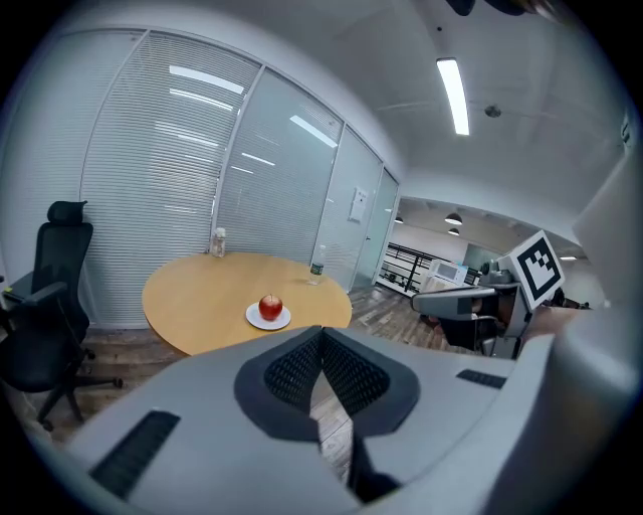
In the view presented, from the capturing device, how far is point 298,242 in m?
1.574

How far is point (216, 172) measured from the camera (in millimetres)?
860

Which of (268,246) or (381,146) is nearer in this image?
(268,246)

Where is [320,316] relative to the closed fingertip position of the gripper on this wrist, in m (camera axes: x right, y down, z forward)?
(-0.012, 0.174, 0.442)

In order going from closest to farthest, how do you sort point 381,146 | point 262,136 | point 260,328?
1. point 260,328
2. point 262,136
3. point 381,146

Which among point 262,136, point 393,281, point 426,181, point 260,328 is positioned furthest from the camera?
point 393,281

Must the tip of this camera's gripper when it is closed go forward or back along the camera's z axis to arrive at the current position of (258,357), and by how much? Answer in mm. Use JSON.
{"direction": "back", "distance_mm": 46}

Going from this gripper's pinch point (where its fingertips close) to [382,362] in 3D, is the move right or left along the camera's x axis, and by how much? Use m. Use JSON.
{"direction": "right", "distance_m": 0.020}

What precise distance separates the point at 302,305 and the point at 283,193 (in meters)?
1.062

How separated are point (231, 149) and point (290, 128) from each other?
579 mm

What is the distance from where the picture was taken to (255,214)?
1165 mm

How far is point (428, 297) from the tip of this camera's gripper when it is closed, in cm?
14.0

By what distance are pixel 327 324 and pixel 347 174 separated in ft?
6.036

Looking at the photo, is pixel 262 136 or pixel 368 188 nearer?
pixel 262 136

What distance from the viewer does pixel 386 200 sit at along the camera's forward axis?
9.215 feet

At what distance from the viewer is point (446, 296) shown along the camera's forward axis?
149mm

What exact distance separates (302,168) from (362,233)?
1.472 m

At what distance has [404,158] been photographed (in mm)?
2829

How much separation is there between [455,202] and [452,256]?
235.5cm

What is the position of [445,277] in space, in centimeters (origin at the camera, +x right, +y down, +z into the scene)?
(184.3, 30.9, 189.0)

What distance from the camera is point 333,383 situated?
85 mm

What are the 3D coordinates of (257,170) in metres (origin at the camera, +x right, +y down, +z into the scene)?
(-0.513, -0.685, 1.060)

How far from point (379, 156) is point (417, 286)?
284.5 centimetres

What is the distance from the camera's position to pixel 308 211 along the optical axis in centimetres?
154.4

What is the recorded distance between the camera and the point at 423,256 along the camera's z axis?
10.293ft

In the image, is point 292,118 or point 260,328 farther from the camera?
point 292,118

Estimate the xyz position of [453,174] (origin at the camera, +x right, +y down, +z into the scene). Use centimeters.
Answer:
(272.0, -170.0, 232.2)
